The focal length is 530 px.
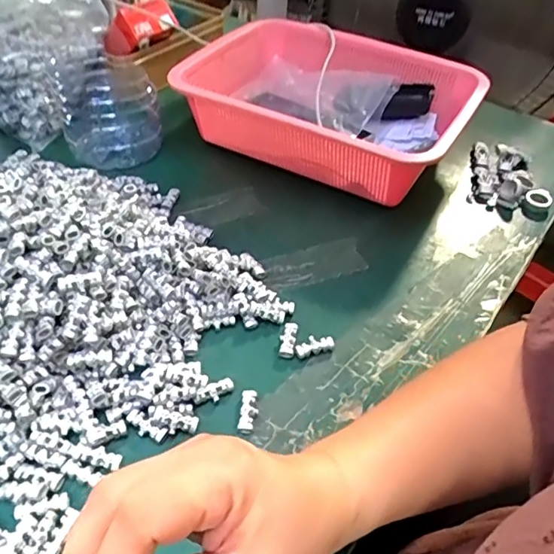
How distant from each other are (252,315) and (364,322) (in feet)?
0.303

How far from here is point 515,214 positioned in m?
0.544

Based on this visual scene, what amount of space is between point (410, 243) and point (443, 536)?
0.863 ft

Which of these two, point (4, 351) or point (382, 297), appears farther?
point (382, 297)

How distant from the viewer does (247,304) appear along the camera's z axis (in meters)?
0.426

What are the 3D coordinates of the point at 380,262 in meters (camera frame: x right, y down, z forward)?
(0.096, -0.014, 0.495)

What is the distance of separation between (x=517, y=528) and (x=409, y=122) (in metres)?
0.457

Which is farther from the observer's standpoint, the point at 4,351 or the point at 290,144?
the point at 290,144

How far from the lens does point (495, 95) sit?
156.3 cm

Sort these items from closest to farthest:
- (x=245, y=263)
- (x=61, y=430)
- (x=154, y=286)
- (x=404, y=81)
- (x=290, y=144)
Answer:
(x=61, y=430)
(x=154, y=286)
(x=245, y=263)
(x=290, y=144)
(x=404, y=81)

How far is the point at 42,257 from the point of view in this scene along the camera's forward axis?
38.4cm

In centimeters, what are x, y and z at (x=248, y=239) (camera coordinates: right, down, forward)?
(-2.7, -3.5, 50.4)

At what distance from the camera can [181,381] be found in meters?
0.381

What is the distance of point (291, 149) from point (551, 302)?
0.299m

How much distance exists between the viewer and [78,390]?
0.370 m

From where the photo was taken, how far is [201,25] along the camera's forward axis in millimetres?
749

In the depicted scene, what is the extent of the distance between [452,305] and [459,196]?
161 millimetres

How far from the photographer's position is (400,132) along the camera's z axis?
0.585 metres

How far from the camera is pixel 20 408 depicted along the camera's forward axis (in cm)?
34.2

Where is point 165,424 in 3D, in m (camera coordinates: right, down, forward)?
(-0.074, 0.098, 0.356)

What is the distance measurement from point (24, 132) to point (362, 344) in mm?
446

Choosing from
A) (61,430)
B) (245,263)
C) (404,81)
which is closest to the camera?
(61,430)
